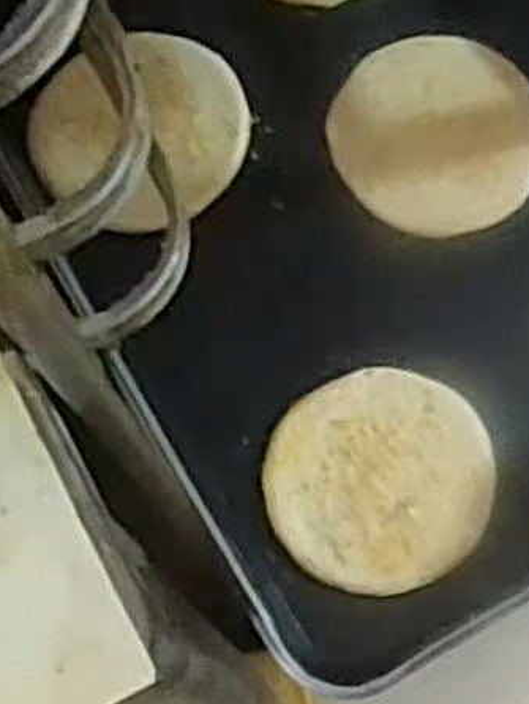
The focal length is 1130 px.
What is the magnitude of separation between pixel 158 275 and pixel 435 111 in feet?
0.67

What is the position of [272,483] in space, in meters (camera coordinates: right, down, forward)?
(0.004, 0.070, 0.603)

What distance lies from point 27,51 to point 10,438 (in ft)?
0.56

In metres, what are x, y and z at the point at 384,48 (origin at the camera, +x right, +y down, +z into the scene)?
(0.072, -0.178, 0.691)

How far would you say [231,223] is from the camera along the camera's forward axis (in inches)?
26.24

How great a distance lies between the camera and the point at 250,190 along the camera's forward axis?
668 mm

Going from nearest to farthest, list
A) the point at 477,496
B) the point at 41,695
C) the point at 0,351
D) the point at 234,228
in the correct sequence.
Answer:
the point at 41,695
the point at 0,351
the point at 477,496
the point at 234,228

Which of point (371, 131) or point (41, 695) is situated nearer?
point (41, 695)

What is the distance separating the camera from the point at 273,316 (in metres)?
0.67

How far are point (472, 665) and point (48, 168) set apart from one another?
80.4cm

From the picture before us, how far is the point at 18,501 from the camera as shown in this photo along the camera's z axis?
1.579 ft

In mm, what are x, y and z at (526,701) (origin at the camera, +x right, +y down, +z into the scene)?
(294, 393, 1224)

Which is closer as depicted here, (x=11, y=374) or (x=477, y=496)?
(x=11, y=374)

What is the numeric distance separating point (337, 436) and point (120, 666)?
0.666ft

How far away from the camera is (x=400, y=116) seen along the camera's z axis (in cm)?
67.0

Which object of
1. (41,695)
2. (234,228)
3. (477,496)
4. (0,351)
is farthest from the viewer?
(234,228)

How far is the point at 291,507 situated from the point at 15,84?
0.28 metres

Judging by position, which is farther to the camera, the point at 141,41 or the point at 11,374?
the point at 141,41

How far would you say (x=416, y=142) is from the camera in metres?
0.66

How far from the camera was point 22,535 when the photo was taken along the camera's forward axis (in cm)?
47.6

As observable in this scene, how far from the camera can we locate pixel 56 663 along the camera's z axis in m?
0.46

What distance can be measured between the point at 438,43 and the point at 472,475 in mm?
260

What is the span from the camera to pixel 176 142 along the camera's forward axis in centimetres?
67.5
